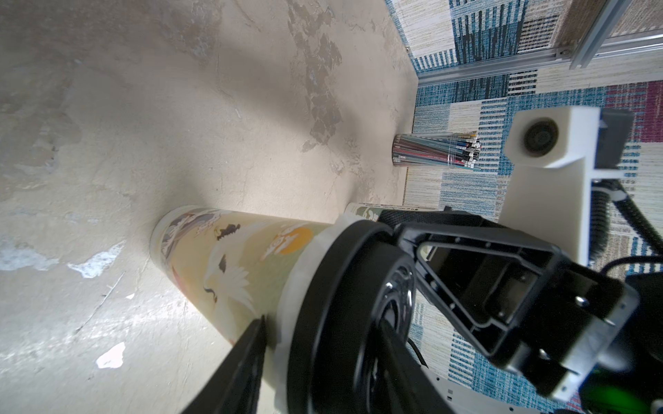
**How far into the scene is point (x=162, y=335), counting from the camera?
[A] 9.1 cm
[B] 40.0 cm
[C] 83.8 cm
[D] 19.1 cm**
D

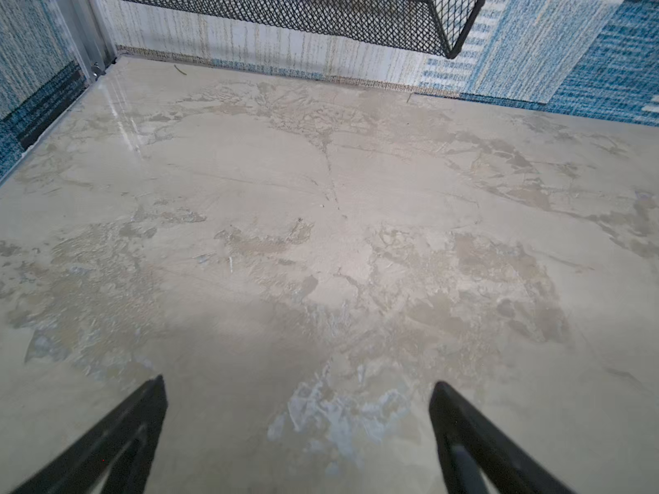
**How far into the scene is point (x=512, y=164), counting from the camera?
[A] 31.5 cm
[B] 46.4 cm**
A

